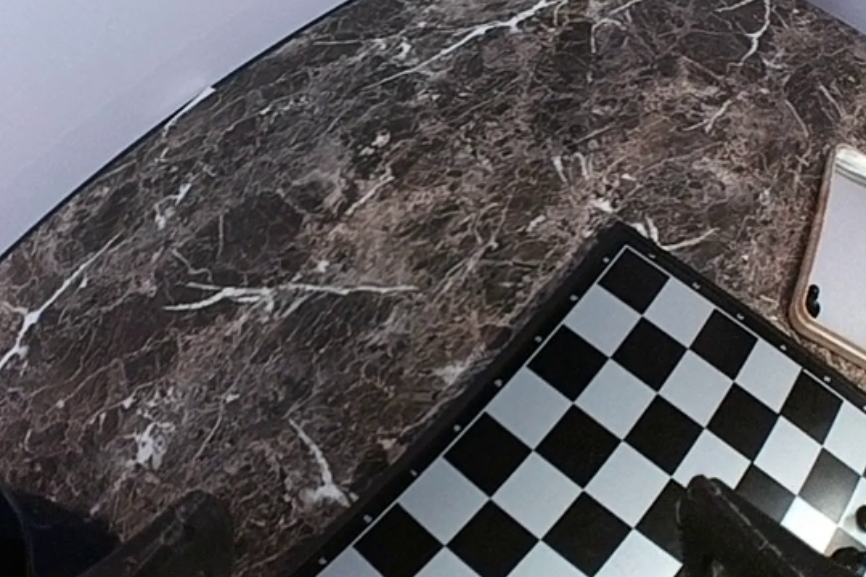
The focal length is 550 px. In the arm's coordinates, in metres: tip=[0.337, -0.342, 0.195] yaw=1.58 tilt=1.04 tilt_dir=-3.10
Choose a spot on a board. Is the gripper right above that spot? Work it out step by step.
Board: at (531, 507)
Spot straight below the gripper: (481, 554)
Error right in the image ≈ 0.024 m
Error up in the image ≈ 0.023 m
Image right, in the arm's axes = (cos(yaw), sin(yaw)) = (cos(1.58), sin(1.58)) = (-0.009, 1.000)
Image up, in the arm's axes = (-sin(yaw), cos(yaw)) = (-1.000, -0.009)
Move = error right * image right + error up * image up = 0.024 * (-0.009, 1.000) + 0.023 * (-1.000, -0.009) = (-0.023, 0.024) m
Target = tip + move = (0.337, -0.342) + (-0.023, 0.024) = (0.314, -0.318) m
Distance to move = sqrt((-0.023)^2 + 0.024^2) = 0.033 m
Lined up (within 0.02 m)? 0.033 >= 0.02, so no
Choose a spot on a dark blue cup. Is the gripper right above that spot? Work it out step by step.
Dark blue cup: at (13, 544)
Spot straight below the gripper: (481, 554)
Error right in the image ≈ -0.276 m
Error up in the image ≈ -0.029 m
Image right, in the arm's axes = (cos(yaw), sin(yaw)) = (cos(1.58), sin(1.58)) = (-0.009, 1.000)
Image up, in the arm's axes = (-sin(yaw), cos(yaw)) = (-1.000, -0.009)
Move = error right * image right + error up * image up = -0.276 * (-0.009, 1.000) + (-0.029) * (-1.000, -0.009) = (0.031, -0.276) m
Target = tip + move = (0.337, -0.342) + (0.031, -0.276) = (0.368, -0.618) m
Distance to move = sqrt(0.031^2 + (-0.276)^2) = 0.278 m
Lined up (within 0.02 m)? 0.278 >= 0.02, so no
